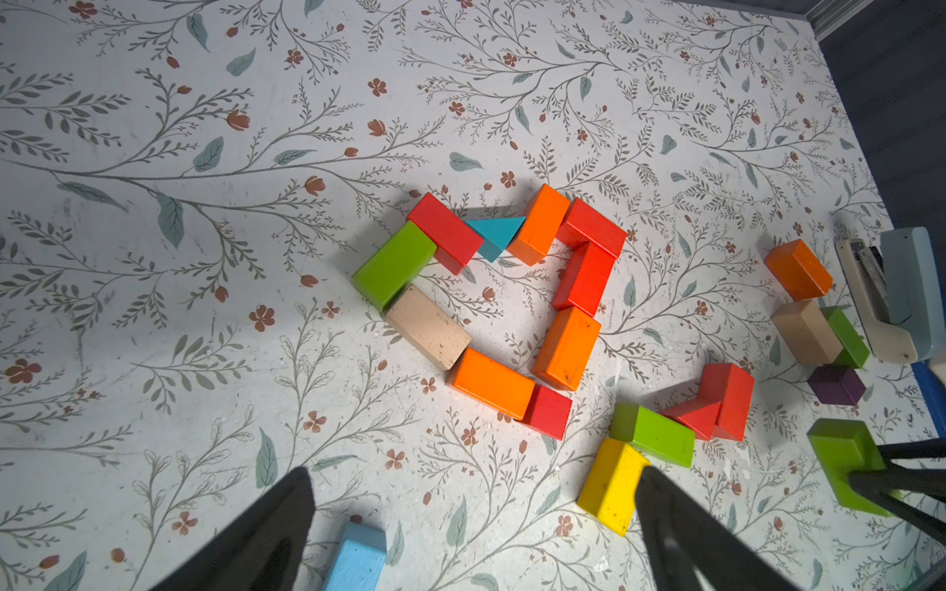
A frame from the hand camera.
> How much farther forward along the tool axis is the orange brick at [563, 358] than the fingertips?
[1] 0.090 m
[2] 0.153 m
[2] 0.153 m
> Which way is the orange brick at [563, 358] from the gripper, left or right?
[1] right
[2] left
[1] right
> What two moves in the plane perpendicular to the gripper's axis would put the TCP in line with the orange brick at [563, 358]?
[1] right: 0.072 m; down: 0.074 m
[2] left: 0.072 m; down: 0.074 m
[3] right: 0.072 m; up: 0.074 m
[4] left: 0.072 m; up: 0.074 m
[1] right: 0.072 m; down: 0.074 m
